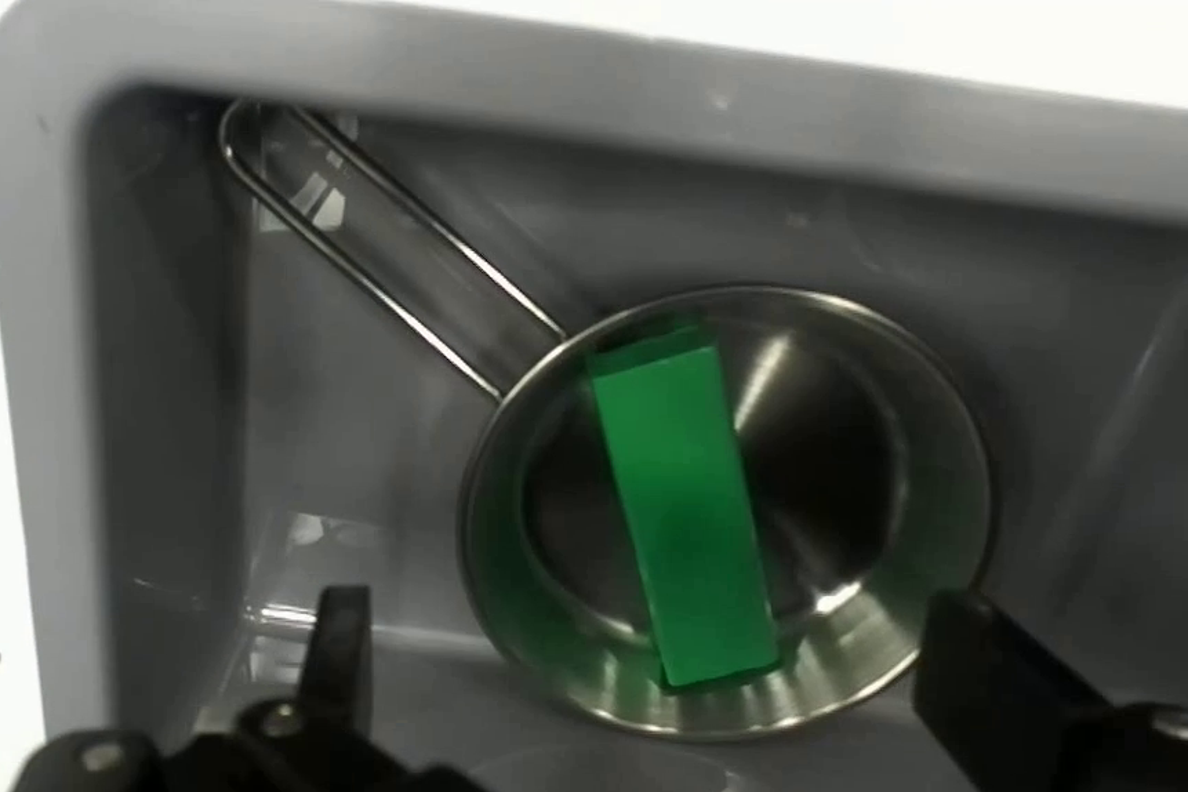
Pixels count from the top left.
how wide would u say the green block at <656, 377> is
A rough figure will do. Say it as you would aloud.
Answer:
One inch
